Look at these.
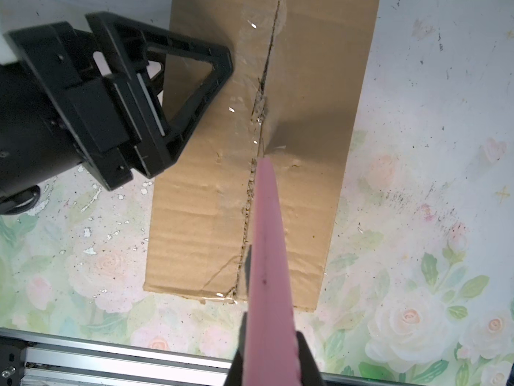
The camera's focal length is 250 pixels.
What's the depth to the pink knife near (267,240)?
86 millimeters
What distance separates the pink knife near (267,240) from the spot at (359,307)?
353 millimeters
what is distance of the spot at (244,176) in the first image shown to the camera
171 millimeters
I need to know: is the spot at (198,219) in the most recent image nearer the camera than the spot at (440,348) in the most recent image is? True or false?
True
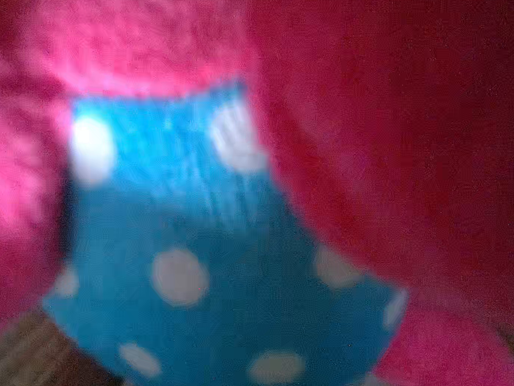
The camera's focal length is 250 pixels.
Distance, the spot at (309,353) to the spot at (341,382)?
13 millimeters
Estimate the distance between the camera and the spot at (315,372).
55 millimeters
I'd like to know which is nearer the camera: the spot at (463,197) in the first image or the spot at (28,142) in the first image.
The spot at (28,142) in the first image
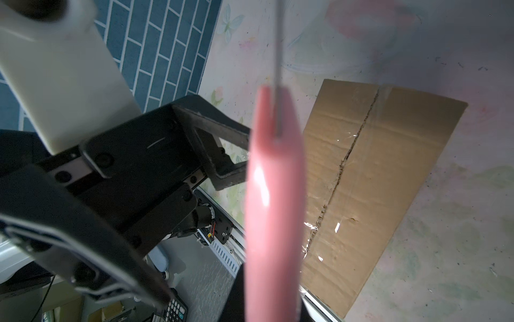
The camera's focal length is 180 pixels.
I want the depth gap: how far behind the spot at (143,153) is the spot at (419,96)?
60 millimeters
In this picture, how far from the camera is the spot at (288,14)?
448 millimeters
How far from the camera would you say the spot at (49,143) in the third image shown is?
94 millimeters
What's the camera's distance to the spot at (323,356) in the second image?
53 millimeters
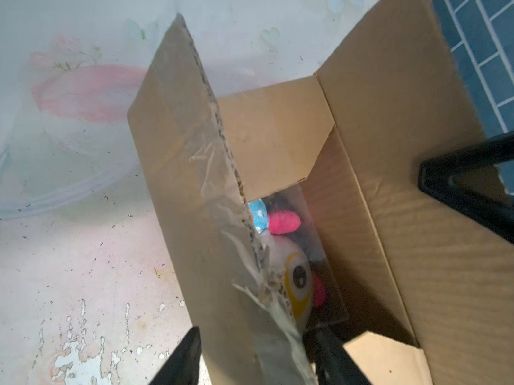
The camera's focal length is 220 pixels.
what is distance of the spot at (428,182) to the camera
115 millimeters
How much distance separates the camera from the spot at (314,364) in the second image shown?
54 millimeters
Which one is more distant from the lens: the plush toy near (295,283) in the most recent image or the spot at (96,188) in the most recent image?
The spot at (96,188) in the most recent image
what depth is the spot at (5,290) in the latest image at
224 millimeters
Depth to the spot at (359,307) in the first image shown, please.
366 millimeters
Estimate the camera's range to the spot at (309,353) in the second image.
53 millimeters
